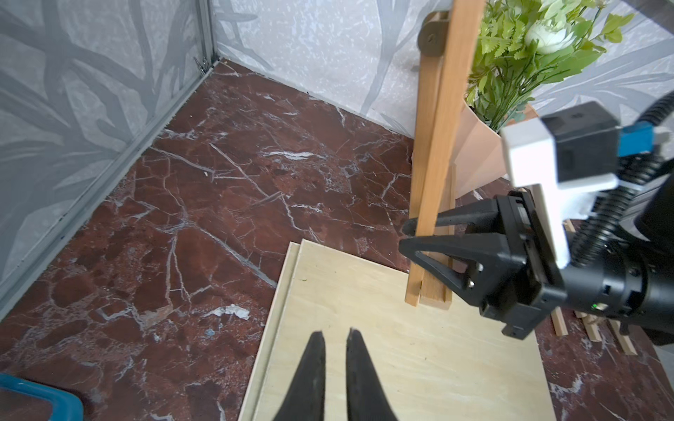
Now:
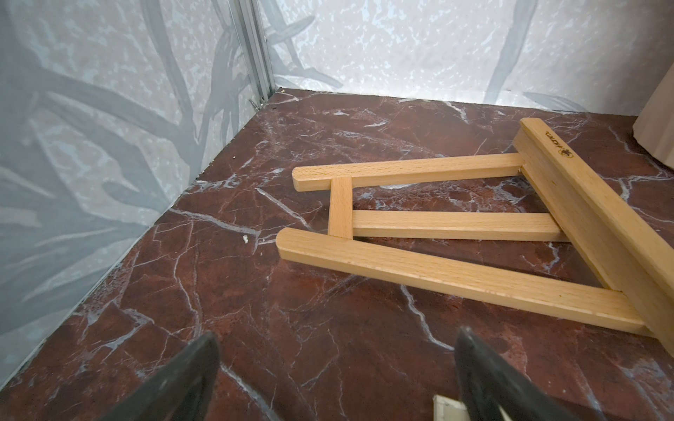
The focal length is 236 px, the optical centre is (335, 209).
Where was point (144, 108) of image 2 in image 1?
[123, 67]
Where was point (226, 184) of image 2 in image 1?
[188, 136]
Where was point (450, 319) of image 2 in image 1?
[303, 220]
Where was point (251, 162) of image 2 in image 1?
[204, 123]
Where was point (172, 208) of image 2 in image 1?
[151, 147]
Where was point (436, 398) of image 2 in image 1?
[290, 242]
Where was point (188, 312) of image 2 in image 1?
[177, 206]
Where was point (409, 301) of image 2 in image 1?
[288, 212]
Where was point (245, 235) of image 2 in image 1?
[206, 171]
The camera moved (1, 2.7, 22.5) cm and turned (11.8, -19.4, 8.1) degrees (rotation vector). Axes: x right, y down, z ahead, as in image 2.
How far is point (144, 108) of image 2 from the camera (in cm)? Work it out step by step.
Match in image 1: (123, 67)
Lens distortion: small, but non-square pixels can throw off triangulation
Depth ≈ 26.5 cm
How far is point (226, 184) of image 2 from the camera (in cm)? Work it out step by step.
Match in image 1: (188, 136)
Lens distortion: small
Corrected for the turn = (188, 136) rotated by (-11.8, 19.4, -8.1) degrees = (281, 206)
Parallax in x = 281 - 226 = 55 px
Pixels from centre = 281 - 335 = -54 px
Depth = (focal length * move right - pixels from centre * move ahead) / parallax = (236 * 1 - (-54) * 22.5) / 55 = (236 - (-1215)) / 55 = 1451 / 55 = 26.4 cm
